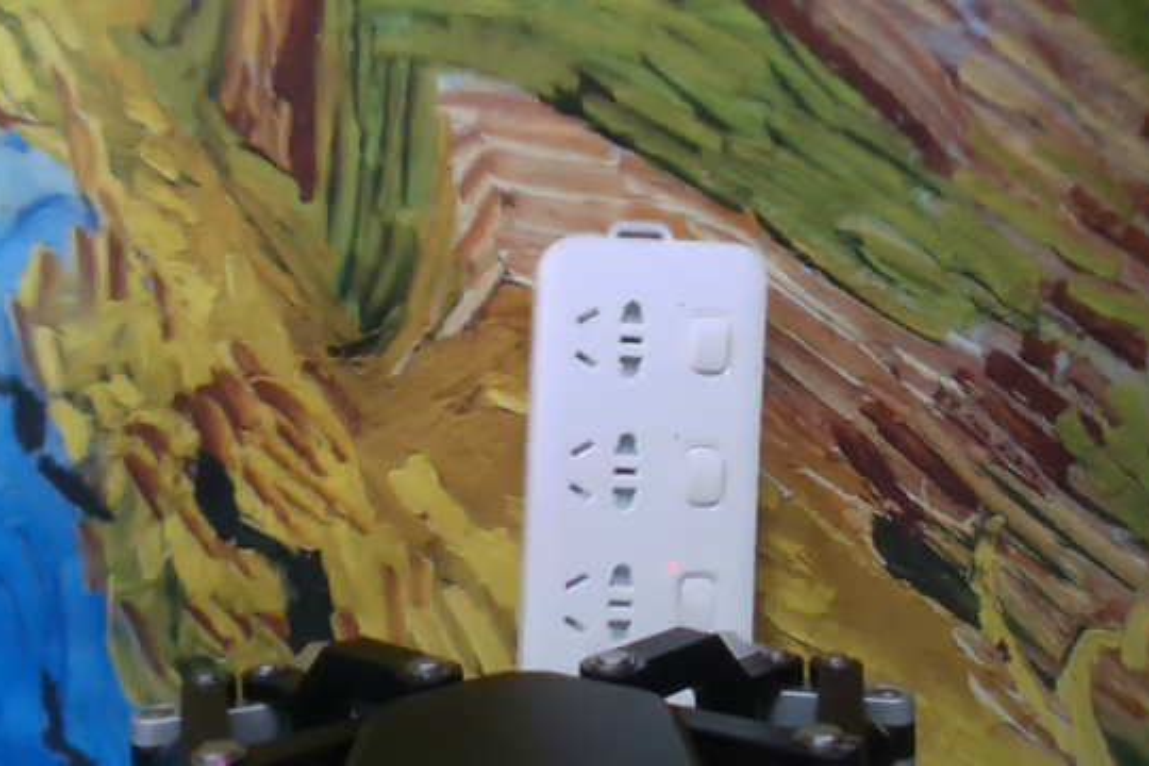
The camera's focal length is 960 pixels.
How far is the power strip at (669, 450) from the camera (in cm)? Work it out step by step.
True size ~ 7.3 cm
Edges: (529, 445), (758, 454)
Apparent size = sqrt((758 - 529)**2 + (454 - 445)**2) = 229 px
Depth = focal length * true size / apparent size = 960 * 7.3 / 229 = 30.6 cm
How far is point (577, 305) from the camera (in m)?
0.30
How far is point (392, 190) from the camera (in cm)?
32.1
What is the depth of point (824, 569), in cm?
33.8
